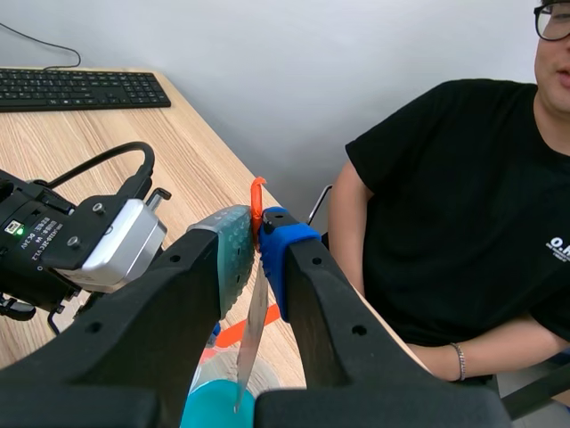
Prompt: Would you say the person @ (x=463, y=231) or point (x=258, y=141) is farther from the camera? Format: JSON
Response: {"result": "point (x=258, y=141)"}

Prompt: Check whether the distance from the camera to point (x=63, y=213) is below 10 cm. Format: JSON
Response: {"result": false}

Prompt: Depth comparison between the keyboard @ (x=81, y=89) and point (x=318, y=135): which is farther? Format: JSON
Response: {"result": "point (x=318, y=135)"}

